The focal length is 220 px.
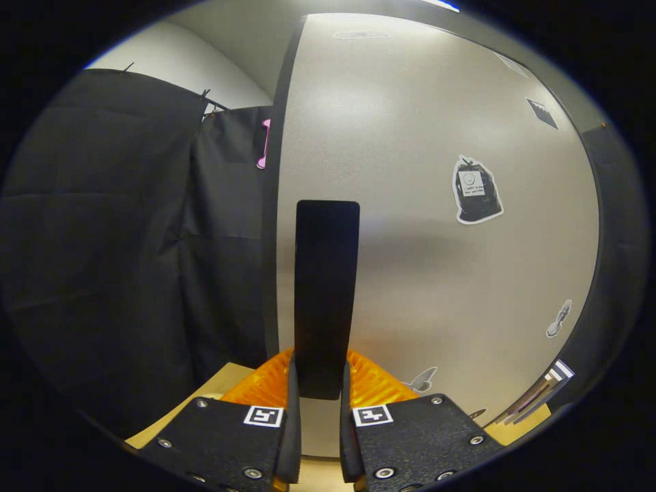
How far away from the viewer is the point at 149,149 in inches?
28.73

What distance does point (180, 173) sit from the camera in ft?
3.088

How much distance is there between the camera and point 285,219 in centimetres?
13.5

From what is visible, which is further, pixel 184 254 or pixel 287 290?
pixel 184 254

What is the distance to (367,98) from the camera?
0.401 ft

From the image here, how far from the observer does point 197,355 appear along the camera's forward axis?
0.914m

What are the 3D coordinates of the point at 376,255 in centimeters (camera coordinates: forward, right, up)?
(13.6, 3.0, -0.6)

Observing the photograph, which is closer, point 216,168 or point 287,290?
point 287,290

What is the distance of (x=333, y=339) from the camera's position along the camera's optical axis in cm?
11.1

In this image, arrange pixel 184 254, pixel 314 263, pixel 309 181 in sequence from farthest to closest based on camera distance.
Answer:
pixel 184 254, pixel 309 181, pixel 314 263

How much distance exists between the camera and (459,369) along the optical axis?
14.1 cm

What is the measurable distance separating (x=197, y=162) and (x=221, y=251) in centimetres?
61.8

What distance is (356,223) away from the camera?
0.343 feet

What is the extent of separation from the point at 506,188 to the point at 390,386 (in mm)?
164

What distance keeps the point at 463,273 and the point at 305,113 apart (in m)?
0.164

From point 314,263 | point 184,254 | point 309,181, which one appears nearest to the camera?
point 314,263

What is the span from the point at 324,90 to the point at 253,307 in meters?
1.060

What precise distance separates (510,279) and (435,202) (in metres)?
0.094

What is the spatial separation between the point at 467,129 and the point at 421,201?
0.079 meters

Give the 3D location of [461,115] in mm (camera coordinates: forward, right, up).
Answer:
(116, 99, 112)

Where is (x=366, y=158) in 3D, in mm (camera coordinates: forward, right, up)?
(129, 24, 62)

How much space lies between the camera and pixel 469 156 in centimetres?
12.0

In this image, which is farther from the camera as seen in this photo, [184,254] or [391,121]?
[184,254]
